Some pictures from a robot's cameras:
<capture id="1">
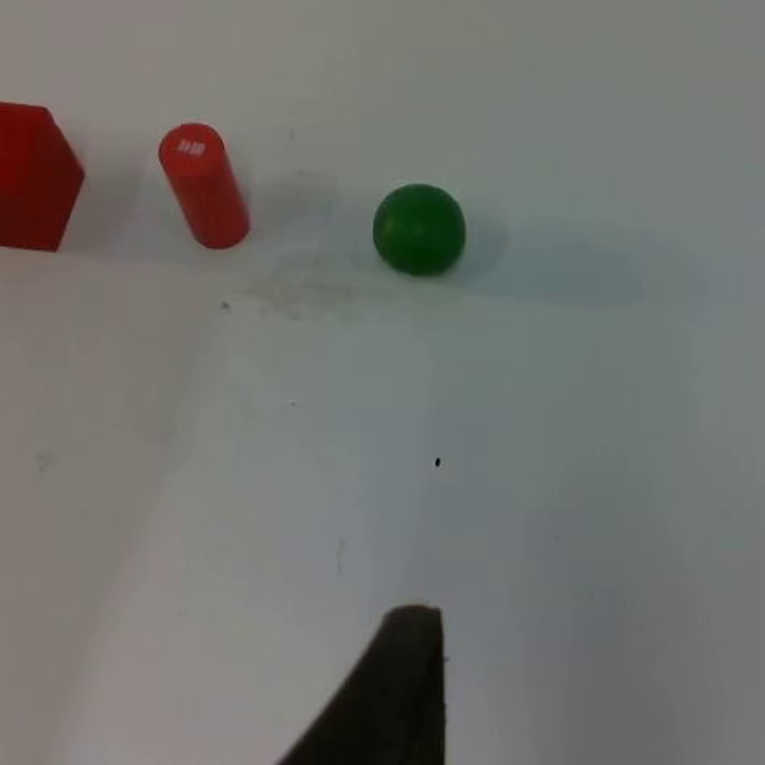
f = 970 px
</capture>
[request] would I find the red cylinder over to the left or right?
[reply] Left
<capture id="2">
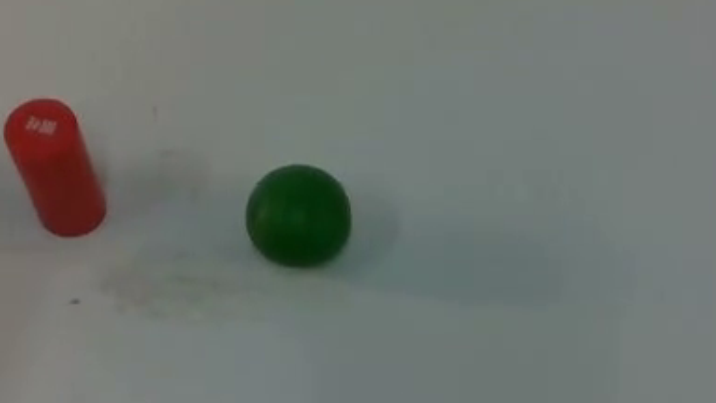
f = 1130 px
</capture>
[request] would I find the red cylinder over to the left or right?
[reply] Left
